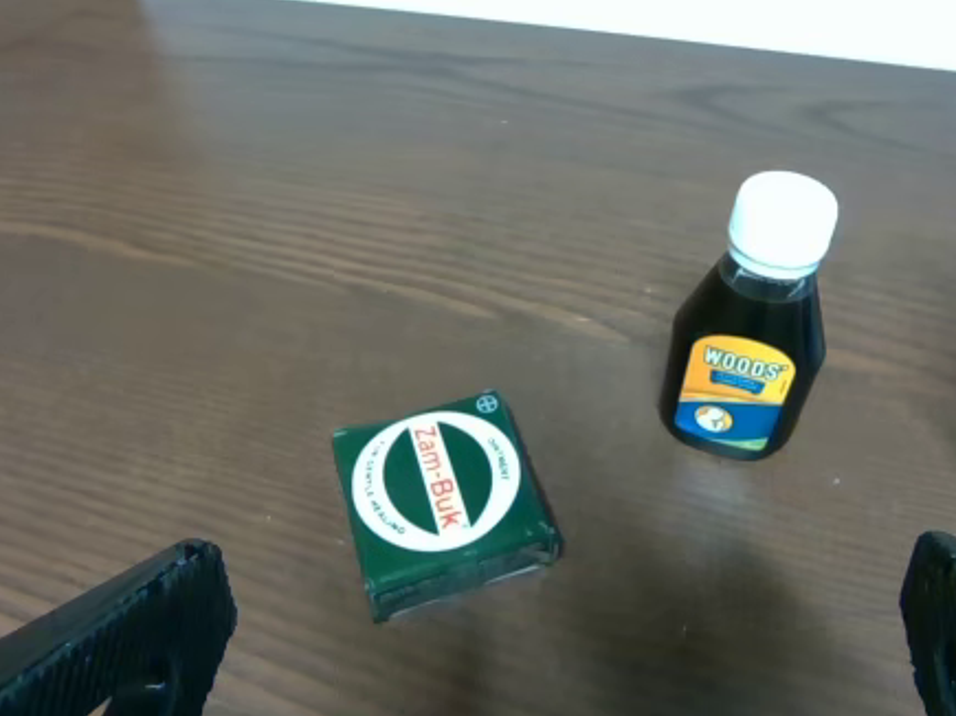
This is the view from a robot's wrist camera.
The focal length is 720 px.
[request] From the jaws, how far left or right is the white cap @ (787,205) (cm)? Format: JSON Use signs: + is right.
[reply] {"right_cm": 7.2}
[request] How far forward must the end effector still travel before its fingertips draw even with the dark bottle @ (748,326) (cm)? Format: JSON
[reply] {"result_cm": 14.1}
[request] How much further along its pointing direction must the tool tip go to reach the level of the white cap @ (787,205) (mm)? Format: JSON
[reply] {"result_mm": 138}
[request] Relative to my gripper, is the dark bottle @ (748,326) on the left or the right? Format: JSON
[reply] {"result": "right"}
